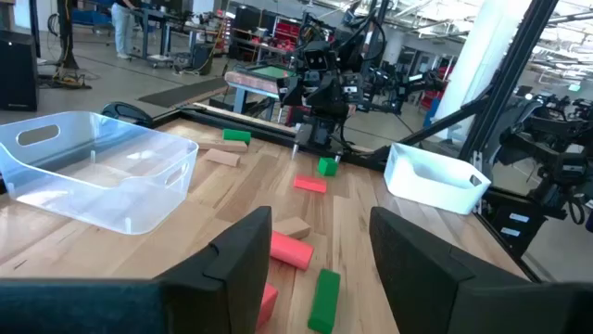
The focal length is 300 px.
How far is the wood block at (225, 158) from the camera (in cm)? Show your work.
Real span ≈ 6.7 cm
Edge pixels: (205, 153), (238, 161)
Apparent span = √((238 − 205)² + (161 − 153)²) = 34 px
Depth = focal length × real span / apparent span = 300 × 6.7 / 34 = 59.1 cm
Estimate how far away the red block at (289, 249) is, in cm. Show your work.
Real span ≈ 2.8 cm
Edge pixels: (285, 261), (294, 239)
Apparent span = √((294 − 285)² + (261 − 239)²) = 24 px
Depth = focal length × real span / apparent span = 300 × 2.8 / 24 = 35.0 cm
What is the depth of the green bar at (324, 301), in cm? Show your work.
Real span ≈ 2.3 cm
Edge pixels: (314, 299), (337, 304)
Apparent span = √((337 − 314)² + (304 − 299)²) = 24 px
Depth = focal length × real span / apparent span = 300 × 2.3 / 24 = 28.8 cm
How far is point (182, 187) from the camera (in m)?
0.404
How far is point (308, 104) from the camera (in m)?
0.587
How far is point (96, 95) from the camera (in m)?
3.243
